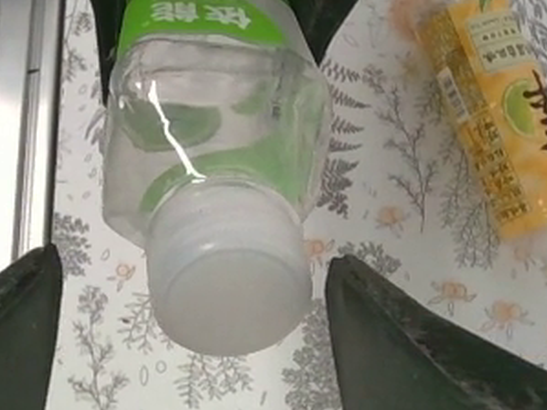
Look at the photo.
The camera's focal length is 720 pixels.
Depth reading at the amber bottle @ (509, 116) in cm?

~45.8 centimeters.

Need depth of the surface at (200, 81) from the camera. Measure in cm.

~16.5 centimeters.

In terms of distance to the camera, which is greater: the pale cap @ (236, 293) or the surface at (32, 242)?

The surface at (32, 242).

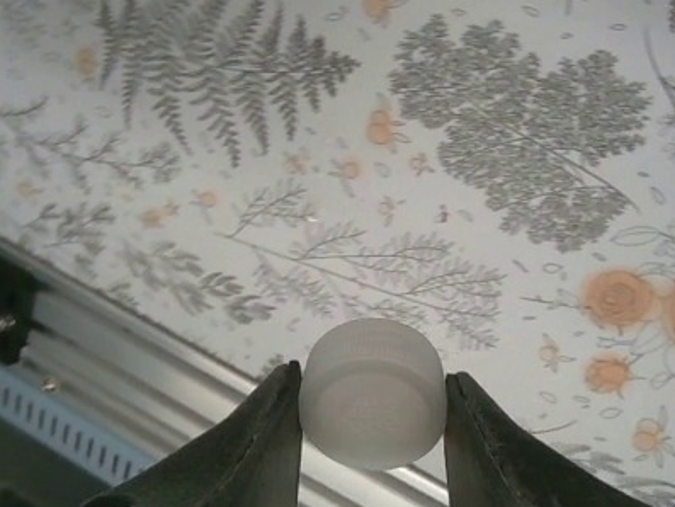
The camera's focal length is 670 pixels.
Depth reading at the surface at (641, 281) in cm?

~30.2 centimeters.

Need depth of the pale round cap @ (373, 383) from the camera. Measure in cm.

~13.5 centimeters.

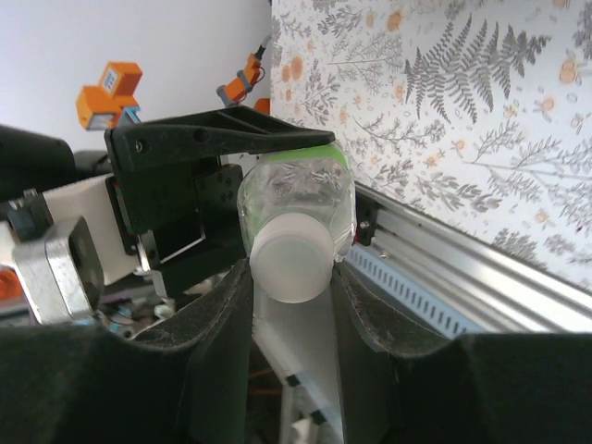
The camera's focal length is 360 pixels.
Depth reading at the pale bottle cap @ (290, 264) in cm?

~13.9 centimeters.

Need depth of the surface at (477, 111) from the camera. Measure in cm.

~35.7 centimeters.

